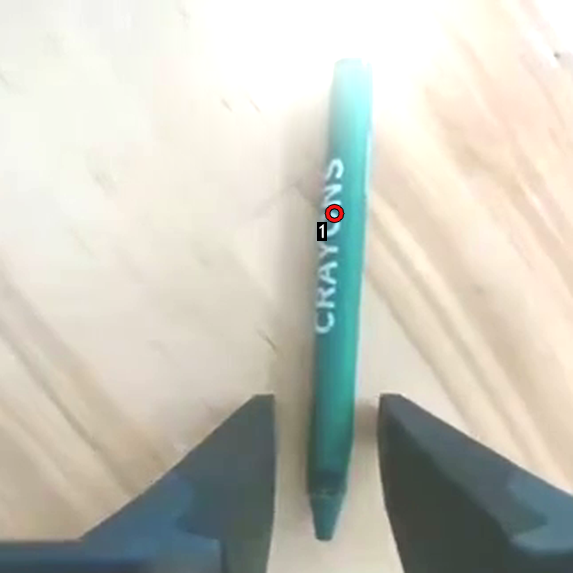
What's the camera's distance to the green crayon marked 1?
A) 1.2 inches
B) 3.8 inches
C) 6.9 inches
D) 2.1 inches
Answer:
B)
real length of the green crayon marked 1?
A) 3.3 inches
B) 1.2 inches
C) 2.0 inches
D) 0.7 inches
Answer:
A)
